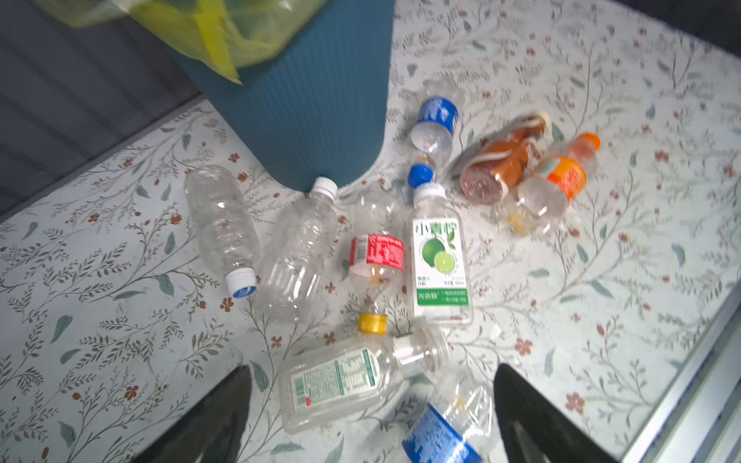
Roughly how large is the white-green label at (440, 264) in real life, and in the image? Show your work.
True size ~ 9.0 cm
Edge pixels: (437, 219), (443, 305)
Apparent size = sqrt((443 - 437)**2 + (305 - 219)**2) = 86 px
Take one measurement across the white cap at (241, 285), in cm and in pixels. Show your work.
True size ~ 3.1 cm
Edge pixels: (238, 268), (244, 296)
Apparent size = sqrt((244 - 238)**2 + (296 - 268)**2) = 29 px
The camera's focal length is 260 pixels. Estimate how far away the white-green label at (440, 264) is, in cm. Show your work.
Distance = focal length * true size / apparent size = 260 * 9.0 / 86 = 27.2 cm
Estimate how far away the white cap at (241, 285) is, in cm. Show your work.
Distance = focal length * true size / apparent size = 260 * 3.1 / 29 = 27.8 cm
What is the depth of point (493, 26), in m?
0.480
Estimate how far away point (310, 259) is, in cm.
28.1
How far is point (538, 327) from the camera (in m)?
0.290
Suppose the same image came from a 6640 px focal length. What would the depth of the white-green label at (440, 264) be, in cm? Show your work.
Distance = focal length * true size / apparent size = 6640 * 9.0 / 86 = 694.9 cm
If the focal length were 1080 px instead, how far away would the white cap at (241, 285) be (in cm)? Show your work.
Distance = focal length * true size / apparent size = 1080 * 3.1 / 29 = 115.4 cm
